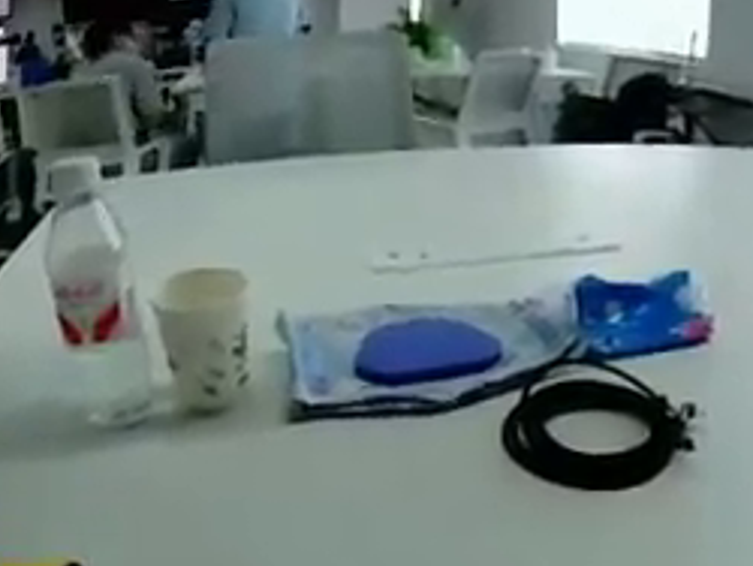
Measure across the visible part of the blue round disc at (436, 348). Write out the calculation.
Physical span ≈ 10.6 cm
Opposite edges: (358, 357), (498, 342)
Span in the image = √((498 - 358)² + (357 - 342)²) = 141 px
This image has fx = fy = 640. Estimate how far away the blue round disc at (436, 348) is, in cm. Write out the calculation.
Depth = focal length · physical span / span in the image = 640 · 10.6 / 141 = 48.1 cm
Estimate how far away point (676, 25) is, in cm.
335.3
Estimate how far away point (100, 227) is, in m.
0.357
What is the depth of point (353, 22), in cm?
533.6
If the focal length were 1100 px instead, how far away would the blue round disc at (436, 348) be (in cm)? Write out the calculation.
Depth = focal length · physical span / span in the image = 1100 · 10.6 / 141 = 82.7 cm
